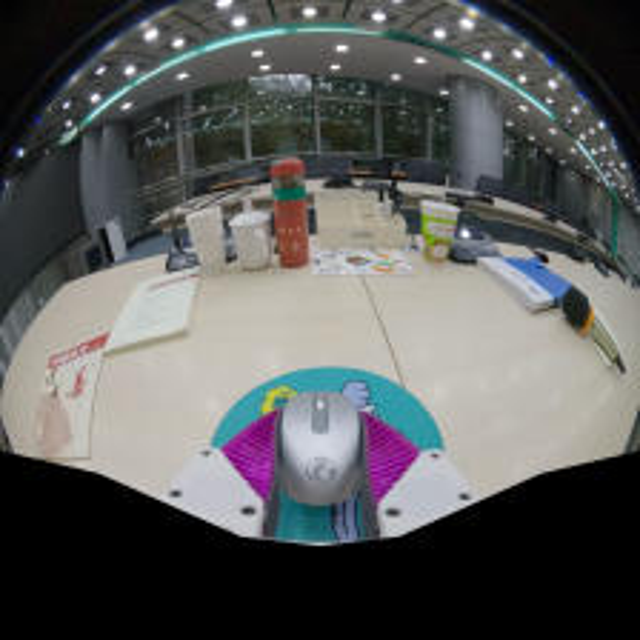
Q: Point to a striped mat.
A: Not in this picture
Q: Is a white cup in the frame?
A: Yep
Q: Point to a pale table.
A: (x=315, y=330)
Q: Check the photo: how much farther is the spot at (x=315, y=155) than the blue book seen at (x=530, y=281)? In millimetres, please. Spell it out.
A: Three thousand eight hundred eighty-five millimetres
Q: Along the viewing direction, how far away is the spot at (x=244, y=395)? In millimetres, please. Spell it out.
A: Two hundred fifty-five millimetres
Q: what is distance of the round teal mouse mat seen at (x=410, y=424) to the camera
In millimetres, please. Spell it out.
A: Two hundred eighteen millimetres
